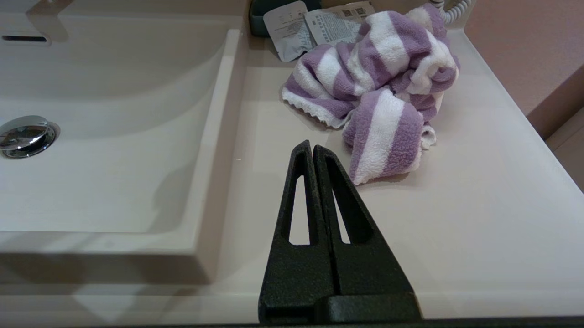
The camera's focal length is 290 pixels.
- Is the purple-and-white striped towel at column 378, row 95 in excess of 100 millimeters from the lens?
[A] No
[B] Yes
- B
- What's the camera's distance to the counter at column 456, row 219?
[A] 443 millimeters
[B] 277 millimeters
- B
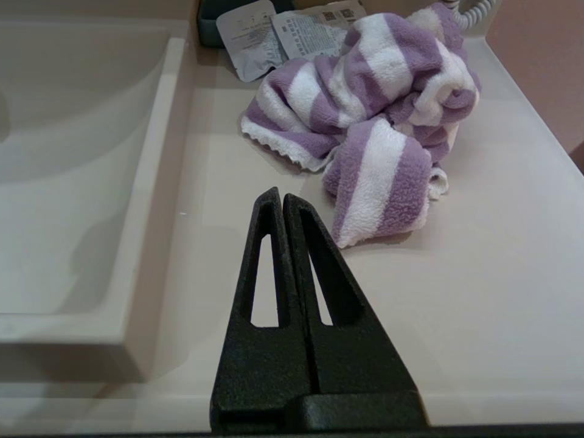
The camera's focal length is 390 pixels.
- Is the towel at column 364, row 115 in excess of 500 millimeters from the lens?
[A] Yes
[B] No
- B
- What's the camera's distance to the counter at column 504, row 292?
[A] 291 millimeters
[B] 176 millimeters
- A
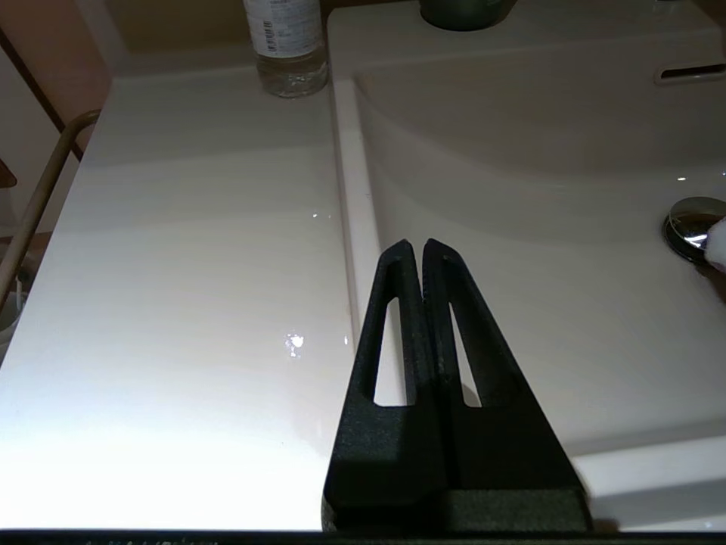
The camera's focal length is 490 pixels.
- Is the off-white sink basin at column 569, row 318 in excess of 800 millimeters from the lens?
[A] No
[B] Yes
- A
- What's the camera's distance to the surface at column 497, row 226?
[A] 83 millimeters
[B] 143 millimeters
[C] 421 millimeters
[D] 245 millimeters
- C
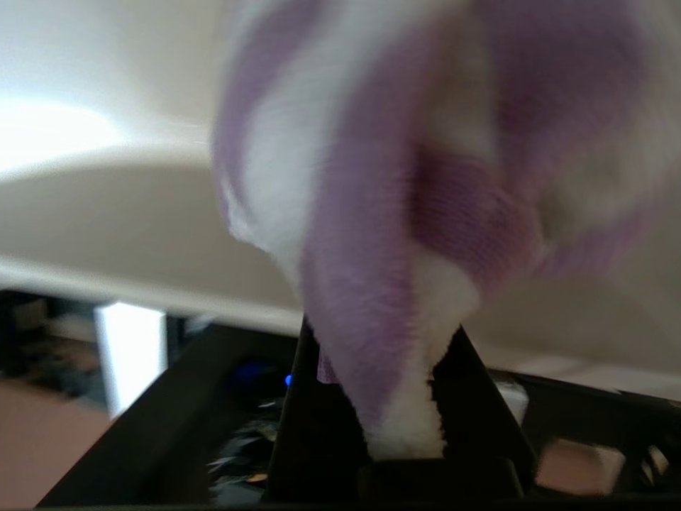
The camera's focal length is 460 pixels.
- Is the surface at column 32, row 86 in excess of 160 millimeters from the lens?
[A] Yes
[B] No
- A
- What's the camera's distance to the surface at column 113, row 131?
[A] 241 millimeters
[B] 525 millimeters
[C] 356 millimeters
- C
